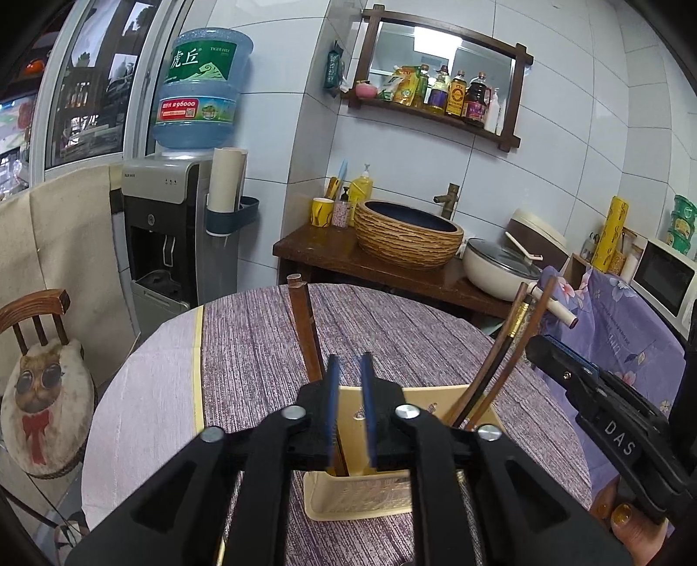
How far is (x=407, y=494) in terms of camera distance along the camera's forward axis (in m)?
0.162

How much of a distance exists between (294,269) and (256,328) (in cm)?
48.9

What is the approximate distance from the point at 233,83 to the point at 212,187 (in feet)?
1.059

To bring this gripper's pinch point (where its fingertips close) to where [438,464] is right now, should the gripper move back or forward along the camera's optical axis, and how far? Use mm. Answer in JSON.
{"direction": "back", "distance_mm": 78}

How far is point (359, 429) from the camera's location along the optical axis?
201 millimetres

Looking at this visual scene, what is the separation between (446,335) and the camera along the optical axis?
0.537 meters

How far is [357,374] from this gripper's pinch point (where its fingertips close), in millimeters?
281

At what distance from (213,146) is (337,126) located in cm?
58.0

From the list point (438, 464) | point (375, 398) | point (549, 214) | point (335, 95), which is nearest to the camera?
point (438, 464)

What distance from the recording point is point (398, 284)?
76.0 cm

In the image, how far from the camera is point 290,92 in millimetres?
620

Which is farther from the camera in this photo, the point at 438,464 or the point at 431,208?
the point at 431,208

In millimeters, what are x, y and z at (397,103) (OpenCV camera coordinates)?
(184, -728, 833)

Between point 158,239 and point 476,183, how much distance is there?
122.4 cm

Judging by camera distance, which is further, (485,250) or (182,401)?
(485,250)

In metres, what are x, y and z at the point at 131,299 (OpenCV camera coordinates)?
(-0.790, 0.024, 0.734)

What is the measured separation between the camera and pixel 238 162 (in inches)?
22.15

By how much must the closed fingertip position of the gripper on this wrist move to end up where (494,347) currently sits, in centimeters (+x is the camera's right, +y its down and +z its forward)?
(12.1, 1.1, 6.6)

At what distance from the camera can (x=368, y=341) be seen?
0.470 metres

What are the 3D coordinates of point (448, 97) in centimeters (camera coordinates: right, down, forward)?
(38.7, -75.8, 78.3)

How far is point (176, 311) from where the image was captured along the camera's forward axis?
27.66 inches

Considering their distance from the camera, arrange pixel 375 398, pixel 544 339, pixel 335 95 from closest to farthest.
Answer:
pixel 375 398
pixel 544 339
pixel 335 95

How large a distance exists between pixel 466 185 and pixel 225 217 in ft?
3.084

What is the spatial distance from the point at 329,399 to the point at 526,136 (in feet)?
4.261

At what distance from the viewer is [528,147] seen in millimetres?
850

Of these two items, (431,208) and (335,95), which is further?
(431,208)

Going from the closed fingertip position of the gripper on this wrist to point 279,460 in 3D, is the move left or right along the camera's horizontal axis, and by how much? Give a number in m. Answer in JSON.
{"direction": "left", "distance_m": 0.017}
